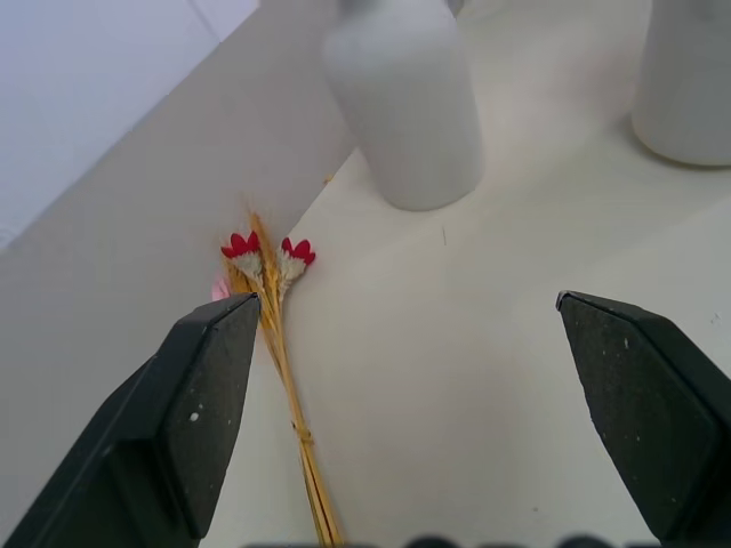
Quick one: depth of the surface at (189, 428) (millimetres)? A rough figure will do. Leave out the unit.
65

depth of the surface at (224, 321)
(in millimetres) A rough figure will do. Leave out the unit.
81

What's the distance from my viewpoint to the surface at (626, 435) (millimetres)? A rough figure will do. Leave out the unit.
79

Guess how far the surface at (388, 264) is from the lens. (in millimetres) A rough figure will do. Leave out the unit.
274

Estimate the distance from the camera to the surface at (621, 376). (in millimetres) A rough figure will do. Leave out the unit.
80

